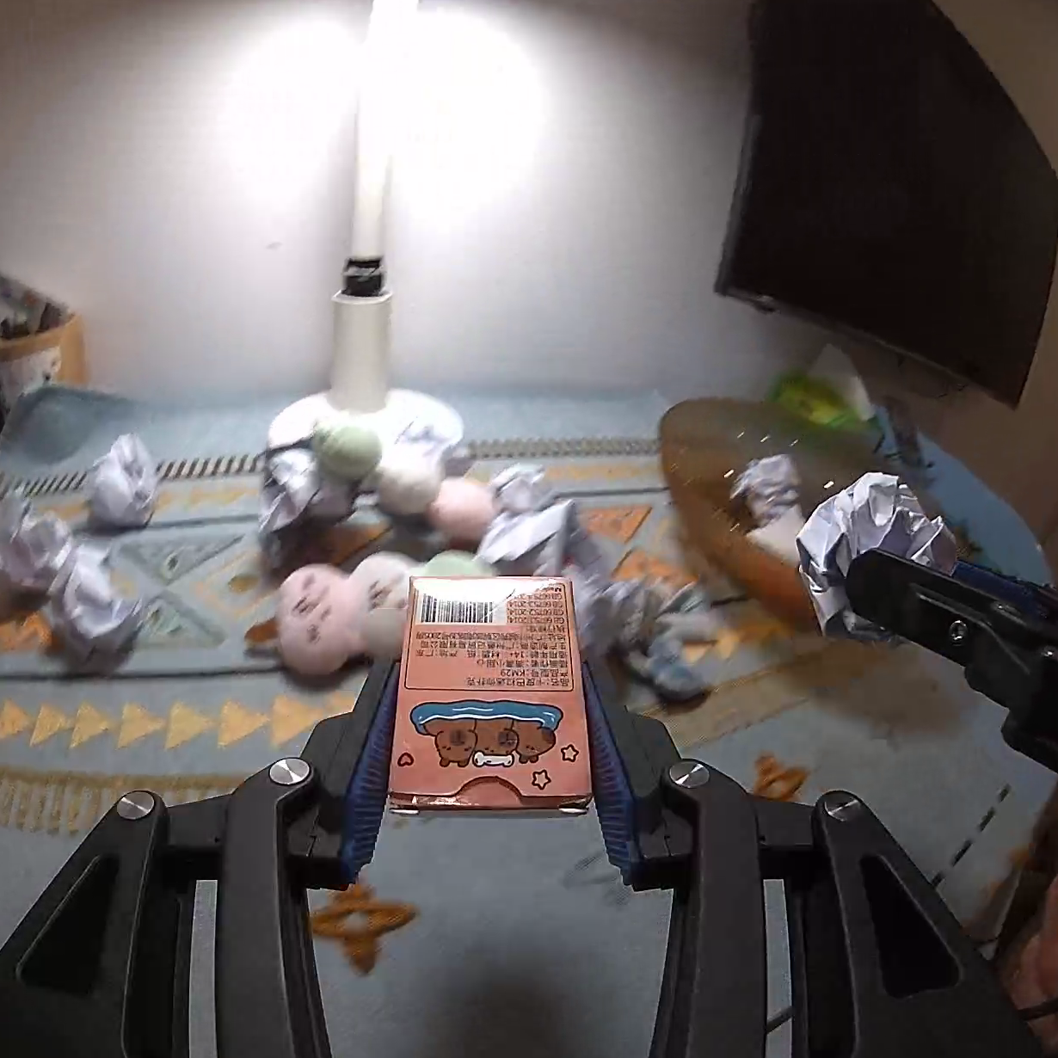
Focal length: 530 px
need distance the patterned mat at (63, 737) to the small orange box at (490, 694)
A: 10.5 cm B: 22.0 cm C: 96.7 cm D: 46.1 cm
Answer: B
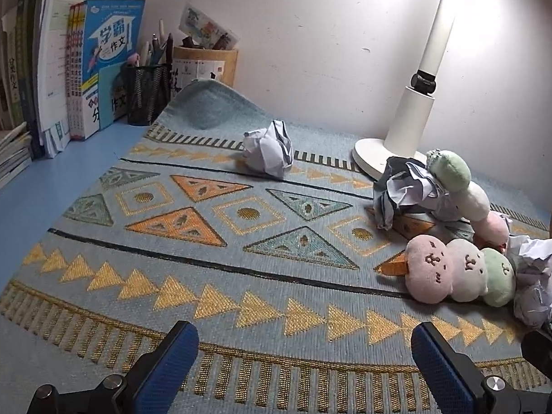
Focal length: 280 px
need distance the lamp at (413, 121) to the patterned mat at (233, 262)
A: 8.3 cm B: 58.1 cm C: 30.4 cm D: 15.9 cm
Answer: C
